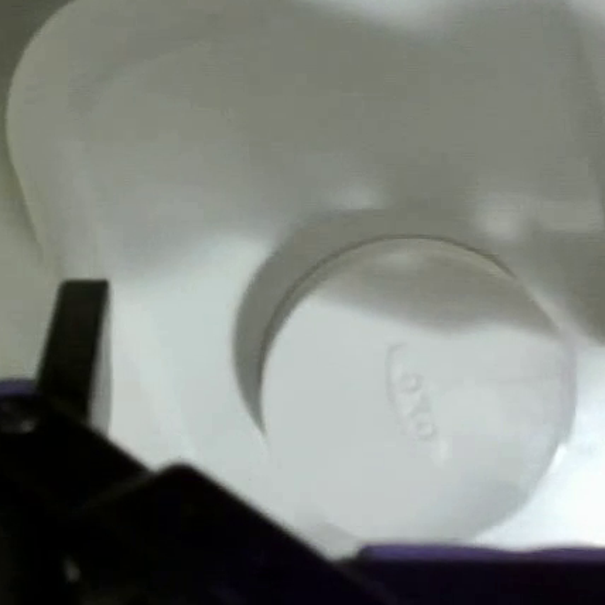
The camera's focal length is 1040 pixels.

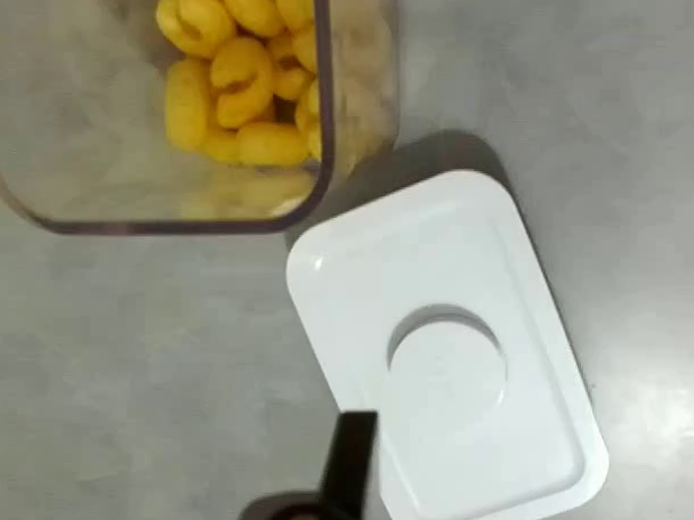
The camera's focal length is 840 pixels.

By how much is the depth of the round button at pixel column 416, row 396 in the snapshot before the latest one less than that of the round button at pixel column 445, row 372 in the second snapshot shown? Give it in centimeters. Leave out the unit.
20.9
